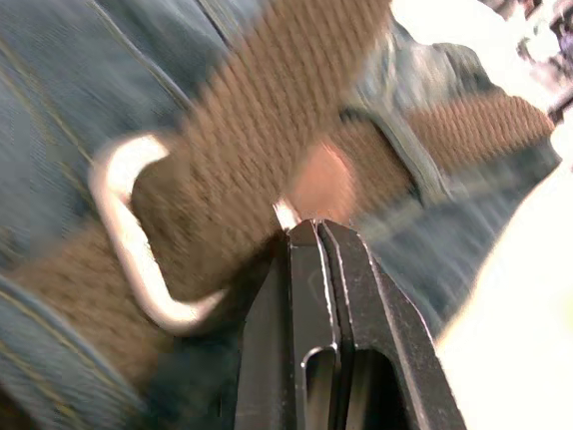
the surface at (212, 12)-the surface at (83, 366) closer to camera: the surface at (83, 366)
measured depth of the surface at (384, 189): 13.9 centimetres
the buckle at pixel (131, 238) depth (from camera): 8.0 centimetres
